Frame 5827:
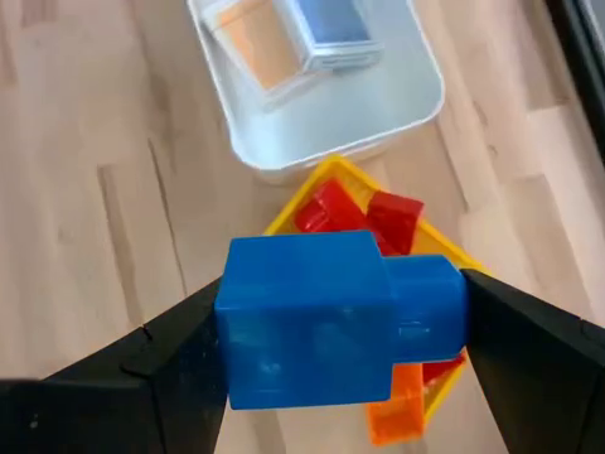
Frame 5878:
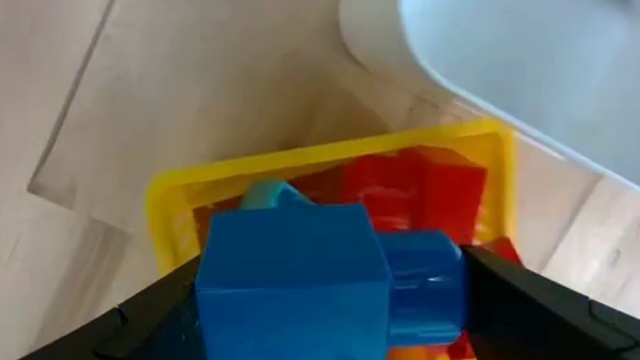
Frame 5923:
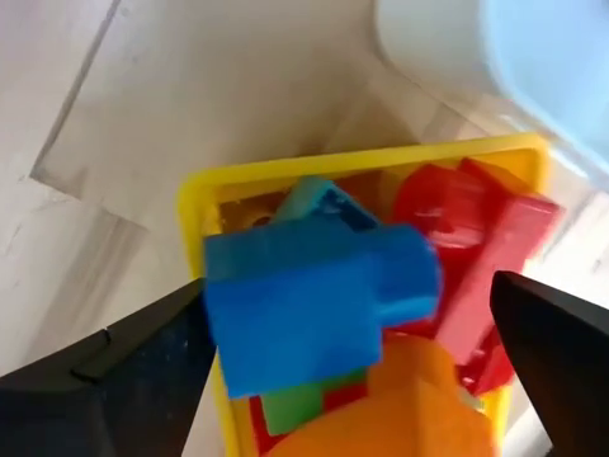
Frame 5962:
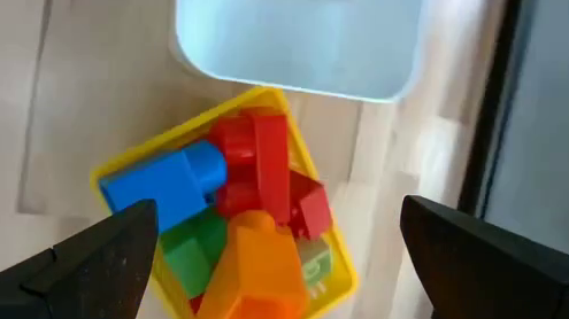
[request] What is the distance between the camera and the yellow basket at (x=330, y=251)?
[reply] 250 mm.
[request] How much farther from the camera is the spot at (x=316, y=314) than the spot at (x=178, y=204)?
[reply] 79 mm.
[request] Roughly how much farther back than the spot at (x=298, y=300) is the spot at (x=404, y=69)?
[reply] 67 mm.
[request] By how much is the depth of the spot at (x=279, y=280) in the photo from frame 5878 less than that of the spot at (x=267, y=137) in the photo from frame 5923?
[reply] 78 mm.
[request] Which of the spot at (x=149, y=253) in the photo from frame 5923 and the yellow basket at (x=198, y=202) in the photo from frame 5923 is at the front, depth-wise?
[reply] The yellow basket at (x=198, y=202) in the photo from frame 5923.
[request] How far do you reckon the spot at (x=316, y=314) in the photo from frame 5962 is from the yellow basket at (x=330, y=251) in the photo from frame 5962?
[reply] 42 mm.
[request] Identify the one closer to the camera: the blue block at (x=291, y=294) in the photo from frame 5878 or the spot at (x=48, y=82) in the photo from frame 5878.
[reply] The blue block at (x=291, y=294) in the photo from frame 5878.
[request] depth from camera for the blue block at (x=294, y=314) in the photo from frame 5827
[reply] 84 mm.
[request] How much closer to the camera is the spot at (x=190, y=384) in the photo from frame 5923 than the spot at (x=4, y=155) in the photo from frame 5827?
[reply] 232 mm.
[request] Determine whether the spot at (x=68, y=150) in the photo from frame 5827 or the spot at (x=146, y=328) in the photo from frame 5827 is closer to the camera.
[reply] The spot at (x=146, y=328) in the photo from frame 5827.
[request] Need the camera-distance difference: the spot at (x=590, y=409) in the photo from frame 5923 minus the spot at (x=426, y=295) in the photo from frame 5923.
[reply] -23 mm.
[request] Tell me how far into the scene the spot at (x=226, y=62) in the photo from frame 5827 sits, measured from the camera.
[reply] 320 mm.
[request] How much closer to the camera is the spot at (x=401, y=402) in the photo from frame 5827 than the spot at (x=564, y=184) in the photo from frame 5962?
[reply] 209 mm.
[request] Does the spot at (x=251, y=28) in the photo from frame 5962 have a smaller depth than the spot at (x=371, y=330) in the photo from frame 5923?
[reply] No.
